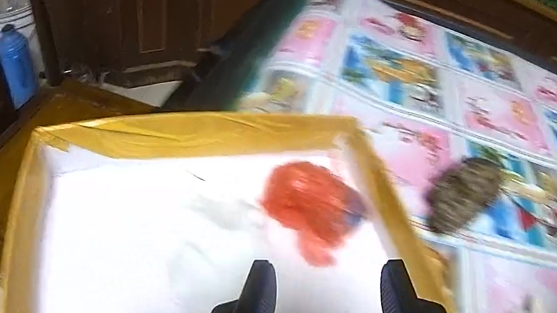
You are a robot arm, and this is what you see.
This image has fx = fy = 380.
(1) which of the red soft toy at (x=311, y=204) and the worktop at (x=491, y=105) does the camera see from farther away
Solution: the worktop
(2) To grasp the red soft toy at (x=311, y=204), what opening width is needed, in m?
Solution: 0.064 meters
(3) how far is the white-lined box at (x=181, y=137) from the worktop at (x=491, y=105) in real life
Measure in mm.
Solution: 387 millimeters
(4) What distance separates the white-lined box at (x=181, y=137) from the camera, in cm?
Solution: 24.2 centimeters
